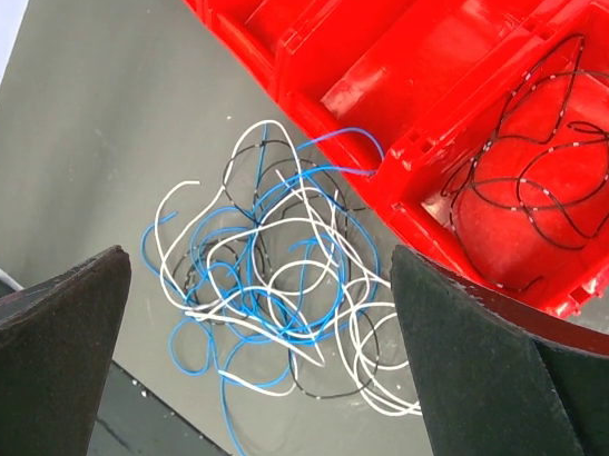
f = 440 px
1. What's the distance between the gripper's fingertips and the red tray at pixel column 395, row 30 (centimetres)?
Roughly 28.4 centimetres
